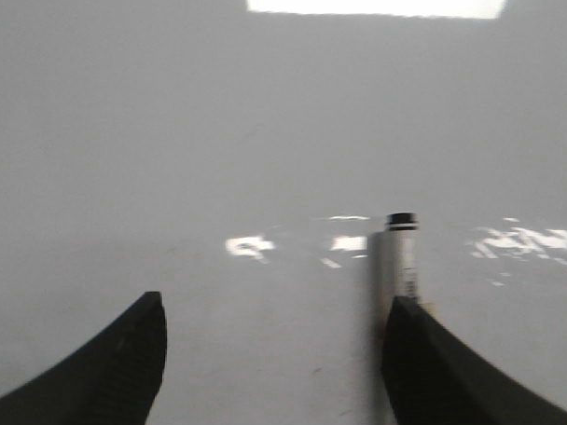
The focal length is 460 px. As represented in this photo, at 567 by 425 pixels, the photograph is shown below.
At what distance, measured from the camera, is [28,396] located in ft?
0.230

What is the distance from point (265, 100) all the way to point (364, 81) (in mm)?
60

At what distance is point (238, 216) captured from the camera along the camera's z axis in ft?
0.823

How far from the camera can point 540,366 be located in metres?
0.269

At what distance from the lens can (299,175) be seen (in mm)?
257

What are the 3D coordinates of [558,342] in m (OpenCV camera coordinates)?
(0.158, 0.075, 0.272)

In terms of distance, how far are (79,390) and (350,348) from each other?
201 millimetres

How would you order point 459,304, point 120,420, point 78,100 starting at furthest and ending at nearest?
point 459,304 > point 78,100 > point 120,420

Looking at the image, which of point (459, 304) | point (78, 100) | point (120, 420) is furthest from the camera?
point (459, 304)

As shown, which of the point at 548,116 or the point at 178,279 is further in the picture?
the point at 548,116

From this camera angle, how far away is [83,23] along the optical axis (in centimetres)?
24.6

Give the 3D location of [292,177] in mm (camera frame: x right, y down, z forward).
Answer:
(5, -20, 257)

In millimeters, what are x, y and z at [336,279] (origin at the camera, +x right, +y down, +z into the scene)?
(29, 37, 256)

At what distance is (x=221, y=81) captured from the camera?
25.5 centimetres

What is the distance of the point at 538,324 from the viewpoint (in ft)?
0.889

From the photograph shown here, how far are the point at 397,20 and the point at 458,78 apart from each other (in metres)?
0.051

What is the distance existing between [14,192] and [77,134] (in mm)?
43

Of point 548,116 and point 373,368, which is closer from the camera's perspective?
point 373,368

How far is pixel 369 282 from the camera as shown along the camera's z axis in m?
0.259

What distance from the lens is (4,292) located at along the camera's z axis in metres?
0.231

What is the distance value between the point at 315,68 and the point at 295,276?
0.391ft

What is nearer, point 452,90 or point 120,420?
point 120,420

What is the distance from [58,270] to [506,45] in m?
0.287
